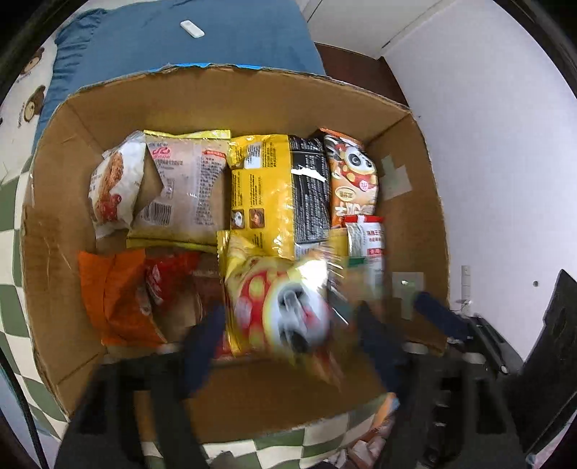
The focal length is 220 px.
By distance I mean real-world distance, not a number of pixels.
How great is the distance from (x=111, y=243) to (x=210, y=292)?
0.379ft

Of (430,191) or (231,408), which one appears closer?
(231,408)

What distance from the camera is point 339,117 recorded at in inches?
7.46

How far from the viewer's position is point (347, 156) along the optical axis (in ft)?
0.703

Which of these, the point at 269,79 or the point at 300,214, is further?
the point at 300,214

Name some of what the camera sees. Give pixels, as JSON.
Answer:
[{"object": "yellow panda packet", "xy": [277, 307]}]

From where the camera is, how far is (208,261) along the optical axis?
0.646 ft

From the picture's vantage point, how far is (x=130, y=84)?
0.324ft

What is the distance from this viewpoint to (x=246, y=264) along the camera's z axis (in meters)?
0.164

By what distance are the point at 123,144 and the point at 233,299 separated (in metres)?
0.161

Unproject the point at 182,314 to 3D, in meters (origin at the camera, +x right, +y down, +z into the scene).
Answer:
(-0.100, 0.068, 0.186)

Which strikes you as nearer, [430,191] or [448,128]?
[430,191]

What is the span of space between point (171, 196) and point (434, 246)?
23.4 cm

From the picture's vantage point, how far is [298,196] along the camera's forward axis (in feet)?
0.639

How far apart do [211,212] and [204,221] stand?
0.011 meters

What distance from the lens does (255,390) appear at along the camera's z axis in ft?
0.493

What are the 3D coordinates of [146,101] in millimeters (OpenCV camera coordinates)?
(-114, -114, 123)

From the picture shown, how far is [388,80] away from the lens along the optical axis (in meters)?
1.451
